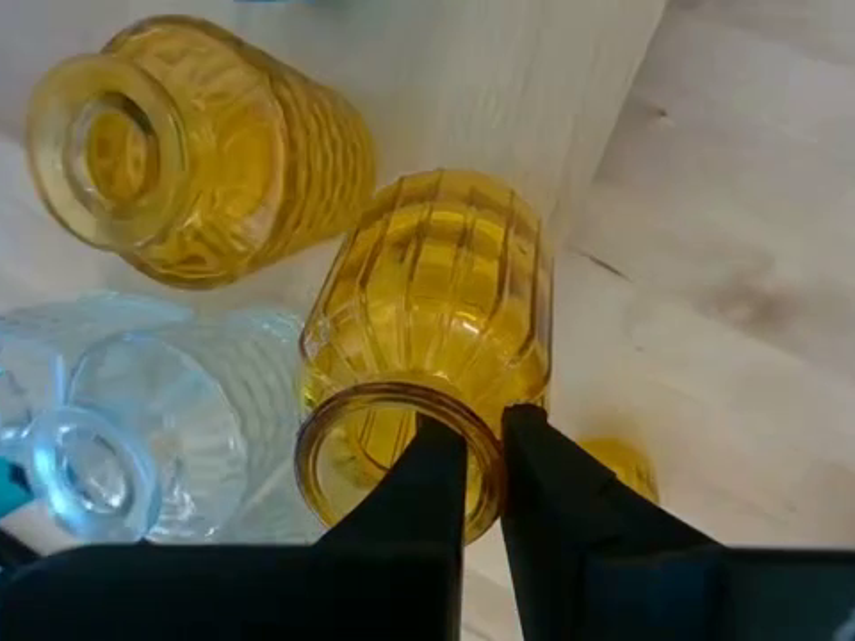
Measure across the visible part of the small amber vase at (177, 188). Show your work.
Actual span ≈ 6.4 cm
Opposite edges: (135, 266), (253, 48)
Span in the image = sqrt((253 - 135)^2 + (266 - 48)^2) = 248 px
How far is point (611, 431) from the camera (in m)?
0.362
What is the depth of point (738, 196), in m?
0.309
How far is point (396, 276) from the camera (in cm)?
11.0
